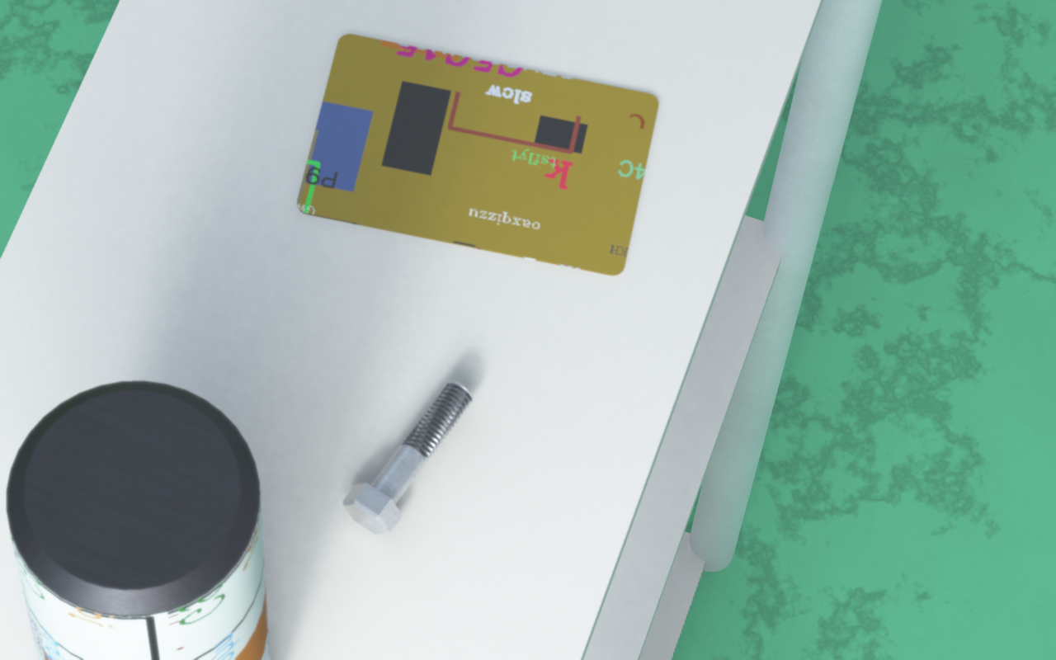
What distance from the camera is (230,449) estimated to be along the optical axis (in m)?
0.762

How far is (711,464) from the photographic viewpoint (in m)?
1.454

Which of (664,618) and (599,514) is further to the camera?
(664,618)

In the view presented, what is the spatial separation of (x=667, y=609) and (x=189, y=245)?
629 millimetres

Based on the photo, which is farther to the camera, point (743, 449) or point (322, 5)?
point (743, 449)

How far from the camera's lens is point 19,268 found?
925 mm

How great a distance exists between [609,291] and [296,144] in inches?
3.56

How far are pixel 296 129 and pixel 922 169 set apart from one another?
0.726m

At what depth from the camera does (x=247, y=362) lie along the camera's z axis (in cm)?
91.7

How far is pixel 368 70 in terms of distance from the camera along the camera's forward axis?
953 mm

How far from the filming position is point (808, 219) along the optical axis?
48.94 inches

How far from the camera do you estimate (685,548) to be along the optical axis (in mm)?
1539

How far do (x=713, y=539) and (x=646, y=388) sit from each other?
23.59 inches

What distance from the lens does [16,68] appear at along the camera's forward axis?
64.25 inches

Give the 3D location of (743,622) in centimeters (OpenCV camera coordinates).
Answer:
(9.1, 12.3, 153.7)

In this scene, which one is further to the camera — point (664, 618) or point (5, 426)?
point (664, 618)

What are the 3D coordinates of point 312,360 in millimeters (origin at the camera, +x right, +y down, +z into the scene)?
(-54, 8, 918)
